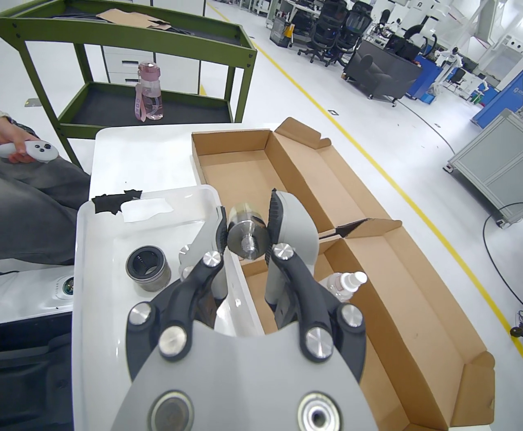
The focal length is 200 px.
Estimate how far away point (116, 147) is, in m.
0.47
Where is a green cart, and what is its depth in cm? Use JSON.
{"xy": [133, 34], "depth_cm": 49.3}
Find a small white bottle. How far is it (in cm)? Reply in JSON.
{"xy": [343, 285], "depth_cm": 26.2}
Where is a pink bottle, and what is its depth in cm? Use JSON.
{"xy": [148, 92], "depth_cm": 75.4}
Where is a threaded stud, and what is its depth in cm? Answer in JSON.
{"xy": [244, 232], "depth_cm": 11.1}
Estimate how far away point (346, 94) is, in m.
2.83
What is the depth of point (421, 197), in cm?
172.9
